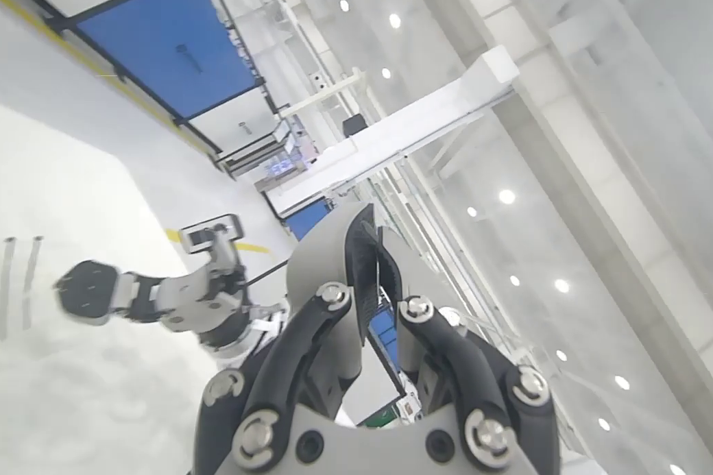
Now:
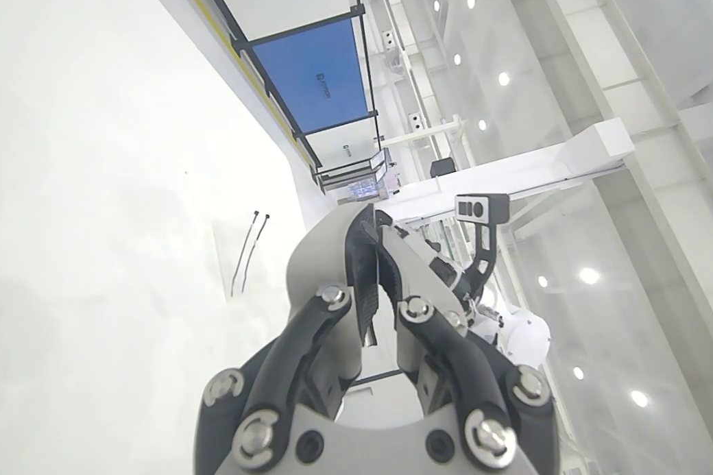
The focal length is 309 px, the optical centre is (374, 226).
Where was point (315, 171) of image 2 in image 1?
[215, 157]
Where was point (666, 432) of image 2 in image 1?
[587, 311]
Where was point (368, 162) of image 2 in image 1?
[272, 136]
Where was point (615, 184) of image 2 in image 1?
[510, 109]
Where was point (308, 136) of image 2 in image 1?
[192, 120]
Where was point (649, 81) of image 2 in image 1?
[520, 4]
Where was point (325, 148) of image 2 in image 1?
[219, 130]
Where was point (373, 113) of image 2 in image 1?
[260, 81]
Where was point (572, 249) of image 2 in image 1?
[486, 176]
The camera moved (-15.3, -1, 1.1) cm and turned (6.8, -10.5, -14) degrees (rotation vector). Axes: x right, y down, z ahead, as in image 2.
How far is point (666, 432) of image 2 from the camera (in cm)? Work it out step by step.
Match in image 1: (587, 311)
Lens distortion: too large to triangulate
Depth by eye ≈ 291.8 cm
